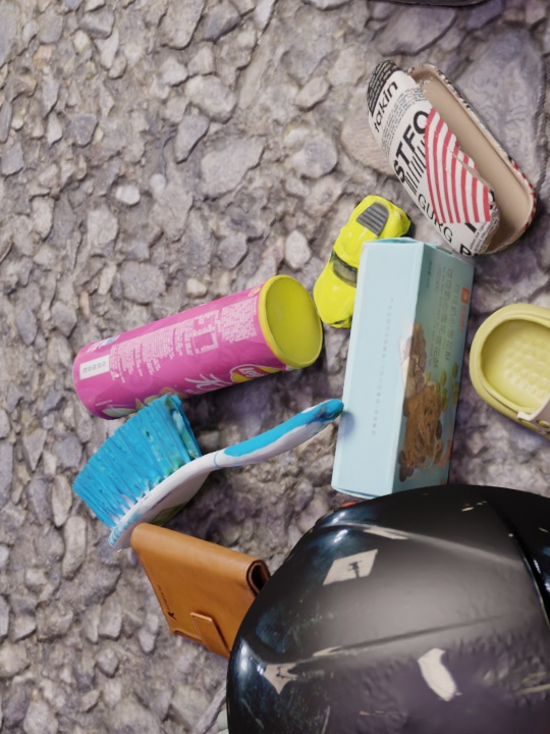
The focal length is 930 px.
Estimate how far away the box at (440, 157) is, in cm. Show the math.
Opposite edges: (375, 67), (513, 243)
True span across the line of sight: about 15.9 cm
Apparent span = sqrt((513 - 375)^2 + (243 - 67)^2) = 224 px
Depth = focal length * true span / apparent span = 930 * 15.9 / 224 = 66.0 cm
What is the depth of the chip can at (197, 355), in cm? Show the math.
Opposite edges: (76, 395), (318, 313)
True span across the line of sight: about 20.5 cm
Apparent span = sqrt((318 - 76)^2 + (395 - 313)^2) = 256 px
Depth = focal length * true span / apparent span = 930 * 20.5 / 256 = 74.5 cm
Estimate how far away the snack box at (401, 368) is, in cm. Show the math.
Opposite edges: (409, 238), (375, 498)
True span across the line of sight: about 17.9 cm
Apparent span = sqrt((409 - 375)^2 + (498 - 238)^2) = 262 px
Depth = focal length * true span / apparent span = 930 * 17.9 / 262 = 63.5 cm
